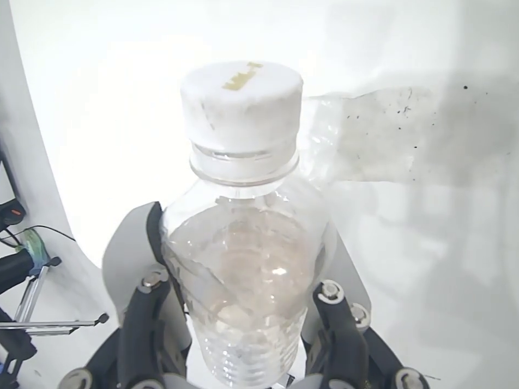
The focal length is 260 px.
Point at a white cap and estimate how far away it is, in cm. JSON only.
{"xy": [241, 109], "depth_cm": 7.1}
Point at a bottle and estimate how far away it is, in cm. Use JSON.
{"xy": [248, 241], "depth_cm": 8.8}
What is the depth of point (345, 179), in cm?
14.8
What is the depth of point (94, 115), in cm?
21.0
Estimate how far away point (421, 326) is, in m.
0.167
